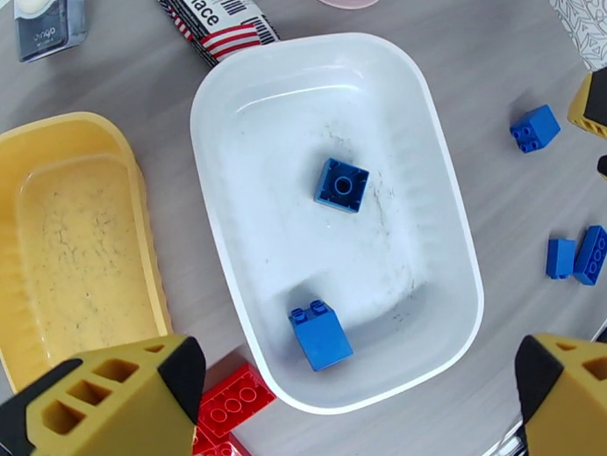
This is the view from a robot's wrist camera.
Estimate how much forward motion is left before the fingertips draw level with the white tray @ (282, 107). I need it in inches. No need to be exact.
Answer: 9 inches
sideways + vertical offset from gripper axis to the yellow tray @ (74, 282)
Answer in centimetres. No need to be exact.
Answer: left: 22 centimetres, down: 8 centimetres
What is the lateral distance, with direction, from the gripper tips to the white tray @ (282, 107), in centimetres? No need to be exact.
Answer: left: 5 centimetres
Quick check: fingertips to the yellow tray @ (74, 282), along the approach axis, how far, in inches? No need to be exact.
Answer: 4 inches
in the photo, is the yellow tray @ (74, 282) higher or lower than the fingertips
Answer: higher
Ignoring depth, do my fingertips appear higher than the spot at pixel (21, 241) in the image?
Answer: no
